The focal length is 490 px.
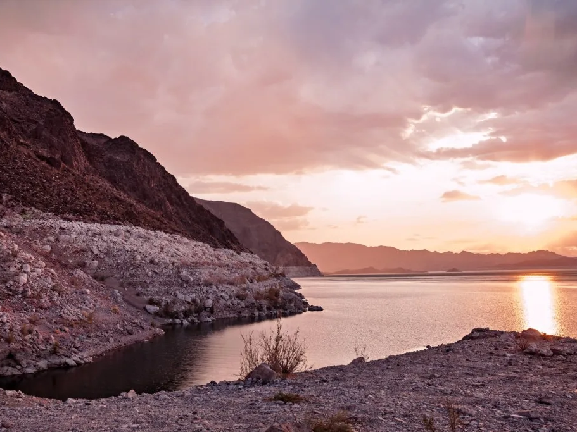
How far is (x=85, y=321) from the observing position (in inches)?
1090

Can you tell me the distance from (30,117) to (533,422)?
72779 millimetres

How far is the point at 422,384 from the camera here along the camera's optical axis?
45.1 feet

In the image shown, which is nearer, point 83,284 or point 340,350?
point 340,350

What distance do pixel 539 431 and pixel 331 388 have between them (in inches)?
227

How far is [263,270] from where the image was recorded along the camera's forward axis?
61669 millimetres

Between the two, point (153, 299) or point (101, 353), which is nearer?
point (101, 353)

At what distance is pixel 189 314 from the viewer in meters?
40.2

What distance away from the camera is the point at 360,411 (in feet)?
34.7

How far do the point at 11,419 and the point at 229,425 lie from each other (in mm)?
5131

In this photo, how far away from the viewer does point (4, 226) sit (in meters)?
38.8

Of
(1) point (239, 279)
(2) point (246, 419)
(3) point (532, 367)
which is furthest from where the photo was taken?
(1) point (239, 279)

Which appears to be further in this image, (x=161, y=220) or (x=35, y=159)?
(x=161, y=220)

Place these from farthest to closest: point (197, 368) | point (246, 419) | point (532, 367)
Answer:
point (197, 368) → point (532, 367) → point (246, 419)

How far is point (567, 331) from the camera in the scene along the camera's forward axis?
108 feet

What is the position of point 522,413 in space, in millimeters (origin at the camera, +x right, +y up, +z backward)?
(4768, -4048, -10030)

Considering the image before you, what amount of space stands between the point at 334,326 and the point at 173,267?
16.3 meters

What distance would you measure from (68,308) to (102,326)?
239 centimetres

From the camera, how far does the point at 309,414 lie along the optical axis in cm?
986

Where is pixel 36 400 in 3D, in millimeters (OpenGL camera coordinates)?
(-7954, -5817, -15210)

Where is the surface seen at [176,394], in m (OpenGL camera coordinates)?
(-3.24, -5.17, -13.99)

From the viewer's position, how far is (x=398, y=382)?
14.4m

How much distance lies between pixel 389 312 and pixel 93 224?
30.0 metres
